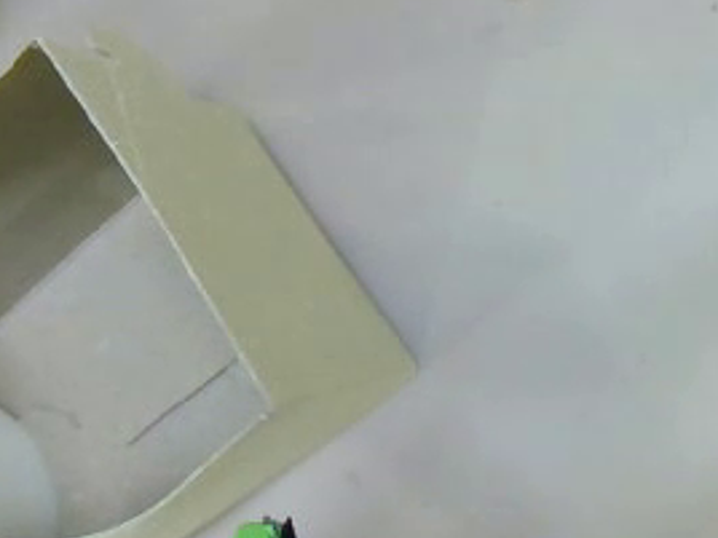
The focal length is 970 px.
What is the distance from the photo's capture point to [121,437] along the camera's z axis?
0.896 feet

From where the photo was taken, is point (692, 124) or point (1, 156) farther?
point (692, 124)

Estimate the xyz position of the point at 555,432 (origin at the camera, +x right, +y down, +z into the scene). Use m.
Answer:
(0.048, 0.041, 0.235)

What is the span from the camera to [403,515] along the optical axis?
0.246 m

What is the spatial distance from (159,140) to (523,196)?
0.098 metres

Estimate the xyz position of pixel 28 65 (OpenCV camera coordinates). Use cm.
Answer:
(-6.5, -3.9, 17.9)

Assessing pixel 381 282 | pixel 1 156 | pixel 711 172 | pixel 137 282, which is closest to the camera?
pixel 1 156

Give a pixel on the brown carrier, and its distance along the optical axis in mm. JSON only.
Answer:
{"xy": [76, 327], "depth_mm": 280}

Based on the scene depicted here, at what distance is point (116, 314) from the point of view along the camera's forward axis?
0.904 feet

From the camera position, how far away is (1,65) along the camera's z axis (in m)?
0.295

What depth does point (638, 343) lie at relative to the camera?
0.230 meters

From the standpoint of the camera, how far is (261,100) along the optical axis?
0.870 feet

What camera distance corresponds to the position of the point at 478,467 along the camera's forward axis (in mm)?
241

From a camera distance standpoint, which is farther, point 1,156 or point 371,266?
point 371,266

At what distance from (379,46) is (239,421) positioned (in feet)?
0.352

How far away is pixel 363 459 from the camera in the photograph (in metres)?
0.250

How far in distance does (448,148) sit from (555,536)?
10.3 cm

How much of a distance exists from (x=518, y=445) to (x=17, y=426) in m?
0.152
